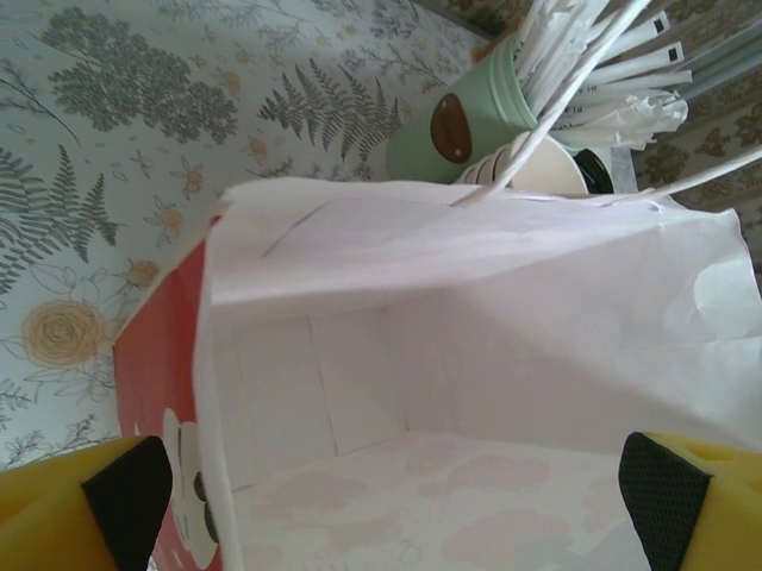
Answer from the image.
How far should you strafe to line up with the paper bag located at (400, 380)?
right 1.1 cm
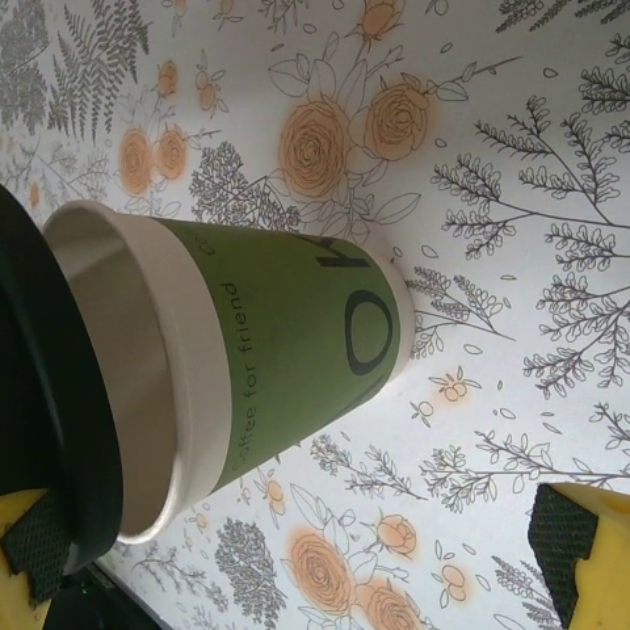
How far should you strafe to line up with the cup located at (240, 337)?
left 1.3 cm
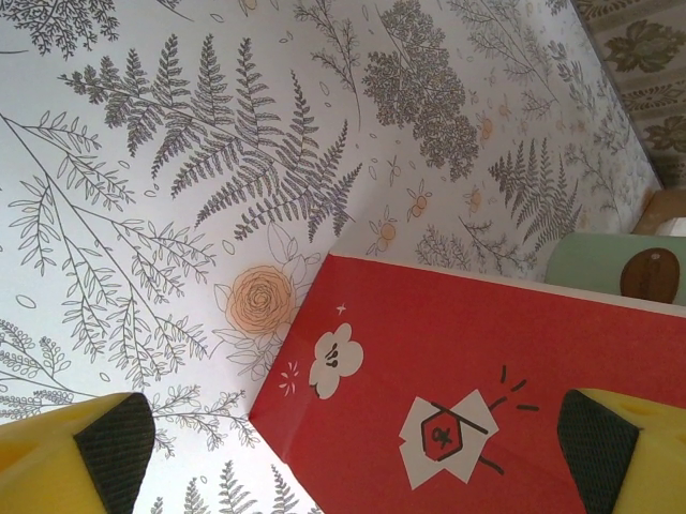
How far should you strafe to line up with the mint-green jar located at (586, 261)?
right 21.7 cm
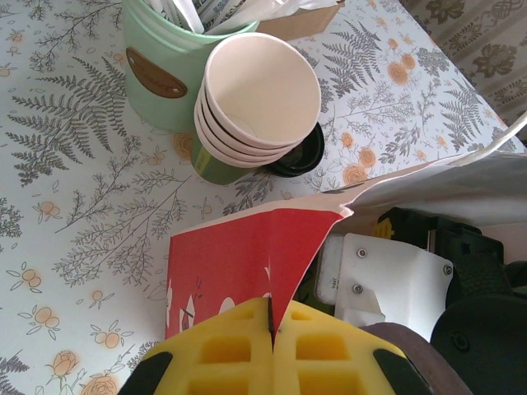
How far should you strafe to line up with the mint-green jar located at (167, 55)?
left 7.7 cm
